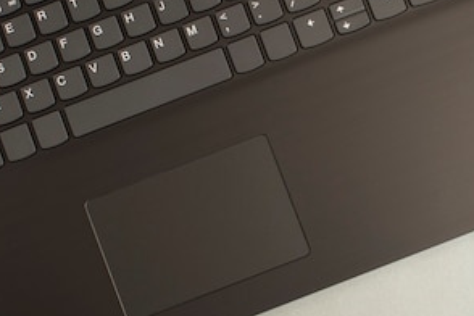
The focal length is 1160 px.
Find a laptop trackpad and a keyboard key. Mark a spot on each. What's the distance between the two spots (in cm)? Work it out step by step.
Laptop trackpad: pixel (197, 228), depth ≈ 62.2 cm
Keyboard key: pixel (147, 92), depth ≈ 62.0 cm
Difference in the image plane ≈ 7.7 cm
Depth difference = 62.2 - 62.0 = 0.2 cm
Distance = √(difference in the image plane² + depth difference²) = √(7.7² + 0.2²) = 7.7 cm
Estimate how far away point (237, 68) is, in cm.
62.2
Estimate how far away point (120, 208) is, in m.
0.62
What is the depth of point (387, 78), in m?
0.62
